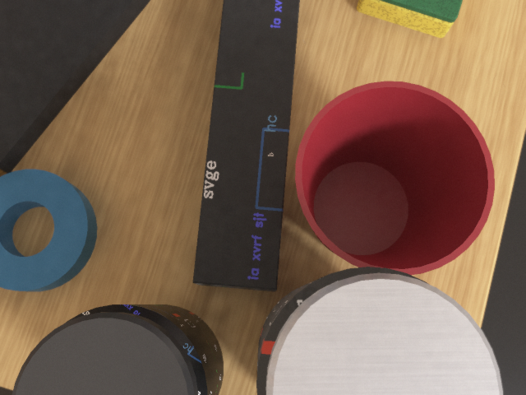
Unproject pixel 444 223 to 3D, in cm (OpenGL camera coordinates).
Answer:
(9.2, -1.3, -28.1)

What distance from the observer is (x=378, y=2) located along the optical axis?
13.55 inches

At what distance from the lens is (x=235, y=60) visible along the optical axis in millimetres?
315

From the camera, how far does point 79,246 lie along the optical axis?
0.314 m

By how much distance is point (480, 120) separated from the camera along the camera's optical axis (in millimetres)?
350

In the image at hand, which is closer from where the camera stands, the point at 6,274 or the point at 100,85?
the point at 6,274

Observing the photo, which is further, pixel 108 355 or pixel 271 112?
pixel 271 112

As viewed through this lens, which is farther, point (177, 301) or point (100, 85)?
point (100, 85)

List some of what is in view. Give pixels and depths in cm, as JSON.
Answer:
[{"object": "cup", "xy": [394, 178], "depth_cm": 33.8}]

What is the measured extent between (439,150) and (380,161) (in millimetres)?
53

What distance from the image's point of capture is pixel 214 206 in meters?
0.299

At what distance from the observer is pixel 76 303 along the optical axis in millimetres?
327

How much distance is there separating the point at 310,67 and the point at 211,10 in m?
0.075

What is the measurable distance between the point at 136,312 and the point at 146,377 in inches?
1.18

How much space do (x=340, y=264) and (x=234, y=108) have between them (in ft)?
0.366

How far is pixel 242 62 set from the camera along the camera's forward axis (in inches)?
12.40

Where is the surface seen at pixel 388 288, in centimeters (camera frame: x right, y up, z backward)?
(4.0, -2.9, -17.7)

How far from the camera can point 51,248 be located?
31.4 cm
